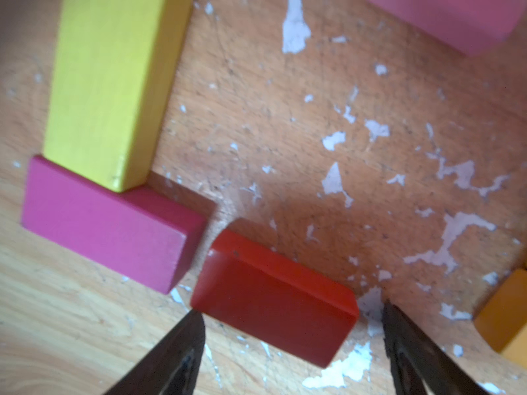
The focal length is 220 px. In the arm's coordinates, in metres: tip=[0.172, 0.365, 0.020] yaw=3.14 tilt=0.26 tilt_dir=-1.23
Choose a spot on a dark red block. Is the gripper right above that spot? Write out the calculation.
Dark red block: pixel (276, 297)
Where the gripper would land: (295, 319)
Gap right in the picture ~ -0.006 m
Gap up in the picture ~ 0.018 m
Picture right, in the arm's axes = (cos(yaw), sin(yaw)) = (cos(3.14), sin(3.14)) = (-1.000, 0.002)
Picture up, in the arm's axes = (-sin(yaw), cos(yaw)) = (-0.002, -1.000)
Move = gap right * picture right + gap up * picture up = -0.006 * (-1.000, 0.002) + 0.018 * (-0.002, -1.000) = (0.006, -0.018) m
New position = tip + move = (0.172, 0.365) + (0.006, -0.018) = (0.178, 0.347) m
Distance to move = sqrt(0.006**2 + (-0.018)**2) = 0.019 m
Lined up (within 0.02 m)? 0.019 < 0.02, so yes
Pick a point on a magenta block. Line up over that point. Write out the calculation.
Magenta block: pixel (111, 222)
Where the gripper would land: (295, 319)
Gap right in the picture ~ -0.065 m
Gap up in the picture ~ 0.043 m
Picture right, in the arm's axes = (cos(yaw), sin(yaw)) = (cos(3.14), sin(3.14)) = (-1.000, 0.002)
Picture up, in the arm's axes = (-sin(yaw), cos(yaw)) = (-0.002, -1.000)
Move = gap right * picture right + gap up * picture up = -0.065 * (-1.000, 0.002) + 0.043 * (-0.002, -1.000) = (0.065, -0.043) m
New position = tip + move = (0.172, 0.365) + (0.065, -0.043) = (0.237, 0.322) m
Distance to move = sqrt(0.065**2 + (-0.043)**2) = 0.078 m
Lined up to begin with (within 0.02 m)? 0.078 >= 0.02, so no
